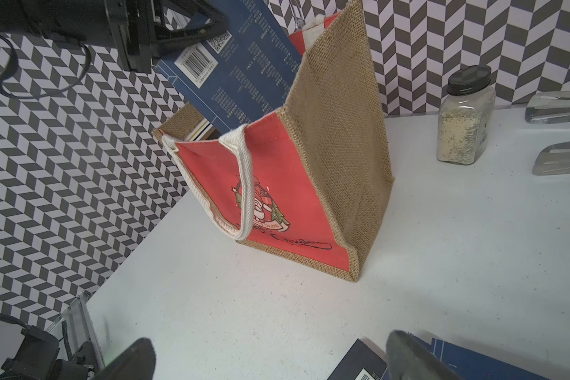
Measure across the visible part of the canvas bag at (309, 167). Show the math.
Real size ≈ 25.8 cm
Edge pixels: (217, 226), (383, 122)
Size in pixels = √((383 - 217)² + (226 - 122)²) = 196 px
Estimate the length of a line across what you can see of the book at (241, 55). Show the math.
Real size ≈ 14.0 cm
Edge pixels: (193, 105), (276, 21)
Size in pixels = √((276 - 193)² + (105 - 21)²) = 118 px
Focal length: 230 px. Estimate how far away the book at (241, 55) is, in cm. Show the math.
Distance from the camera = focal length × real size / size in pixels = 230 × 14.0 / 118 = 27.3 cm
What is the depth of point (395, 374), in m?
0.082
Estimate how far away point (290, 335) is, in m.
0.305
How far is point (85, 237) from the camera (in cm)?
62.0
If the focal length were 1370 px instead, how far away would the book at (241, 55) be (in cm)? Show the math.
Distance from the camera = focal length × real size / size in pixels = 1370 × 14.0 / 118 = 162.5 cm
